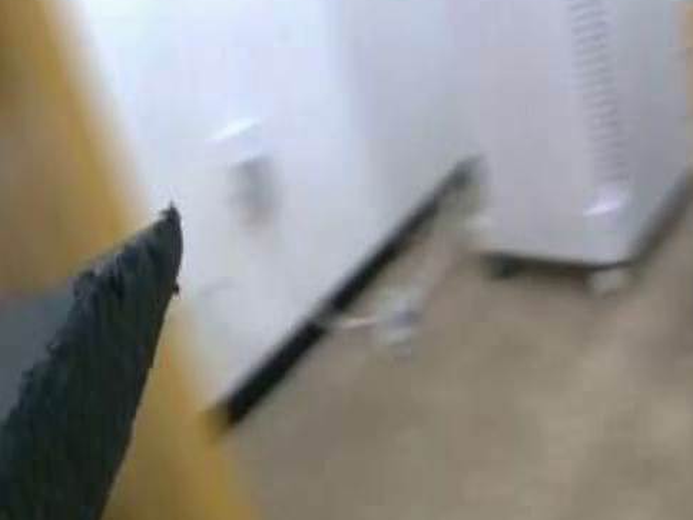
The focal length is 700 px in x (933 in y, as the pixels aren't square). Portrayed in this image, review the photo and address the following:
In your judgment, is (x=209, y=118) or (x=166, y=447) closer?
(x=166, y=447)

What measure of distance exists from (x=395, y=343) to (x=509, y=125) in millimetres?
376

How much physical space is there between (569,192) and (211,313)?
2.199ft

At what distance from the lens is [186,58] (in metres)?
1.255

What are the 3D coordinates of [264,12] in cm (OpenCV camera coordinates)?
(-15.4, -36.2, 134.5)

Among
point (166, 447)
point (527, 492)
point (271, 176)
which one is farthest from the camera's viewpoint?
point (271, 176)

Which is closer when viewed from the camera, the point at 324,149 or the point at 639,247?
the point at 639,247

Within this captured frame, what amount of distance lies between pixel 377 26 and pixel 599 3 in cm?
61.1

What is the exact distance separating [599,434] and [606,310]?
25.6cm

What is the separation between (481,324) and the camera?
1.254 meters

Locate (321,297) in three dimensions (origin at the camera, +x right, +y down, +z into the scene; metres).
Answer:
(-0.047, 0.055, 1.471)

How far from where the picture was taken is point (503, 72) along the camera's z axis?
3.760 feet

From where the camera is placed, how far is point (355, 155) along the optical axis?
1.501 m

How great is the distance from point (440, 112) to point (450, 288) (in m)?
0.405

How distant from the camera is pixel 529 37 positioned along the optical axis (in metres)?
1.079

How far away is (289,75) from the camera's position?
1386 millimetres

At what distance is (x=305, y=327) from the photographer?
1451 mm

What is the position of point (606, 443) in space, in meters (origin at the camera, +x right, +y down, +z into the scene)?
(0.356, 0.186, 0.914)

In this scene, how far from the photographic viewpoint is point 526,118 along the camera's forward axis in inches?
44.94

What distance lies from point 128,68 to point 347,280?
55.7cm

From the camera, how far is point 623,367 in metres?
1.012

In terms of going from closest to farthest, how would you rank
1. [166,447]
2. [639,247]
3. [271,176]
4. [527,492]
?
1. [166,447]
2. [527,492]
3. [639,247]
4. [271,176]

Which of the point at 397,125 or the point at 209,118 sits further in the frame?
the point at 397,125
